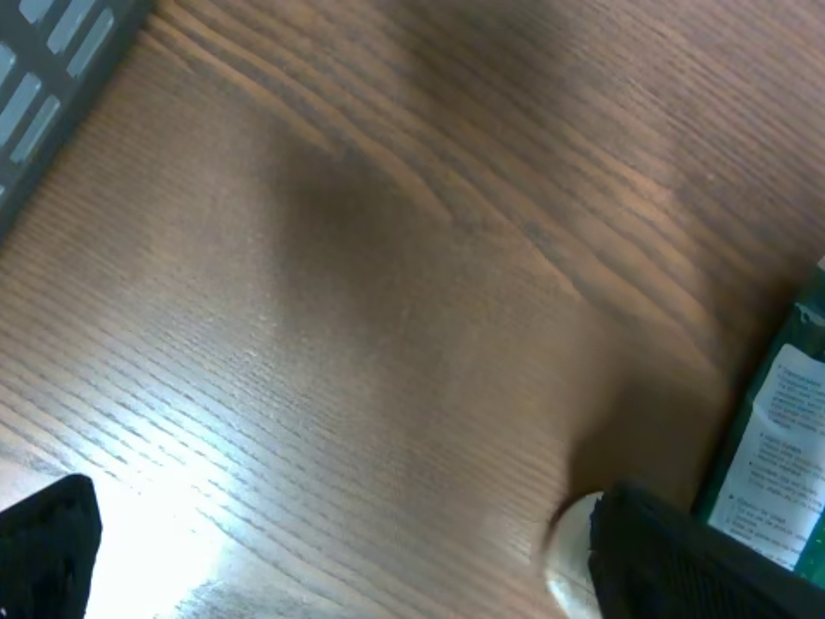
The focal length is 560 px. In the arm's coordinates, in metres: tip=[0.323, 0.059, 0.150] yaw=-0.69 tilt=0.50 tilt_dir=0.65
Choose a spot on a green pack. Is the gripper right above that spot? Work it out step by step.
Green pack: pixel (794, 492)
Where the gripper would land: (295, 392)
Error right in the picture: about 0.238 m
Error up in the picture: about -0.047 m
Picture right, in the arm's axes = (cos(yaw), sin(yaw)) = (cos(-0.69), sin(-0.69)) = (0.771, -0.637)
Picture up, in the arm's axes = (-sin(yaw), cos(yaw)) = (0.637, 0.771)
Move = error right * picture right + error up * picture up = 0.238 * (0.771, -0.637) + (-0.047) * (0.637, 0.771) = (0.154, -0.188) m
Goal = tip + move = (0.323, 0.059) + (0.154, -0.188) = (0.477, -0.129) m
Distance to move = sqrt(0.154^2 + (-0.188)^2) = 0.243 m
Lined up (within 0.02 m)? 0.243 >= 0.02, so no
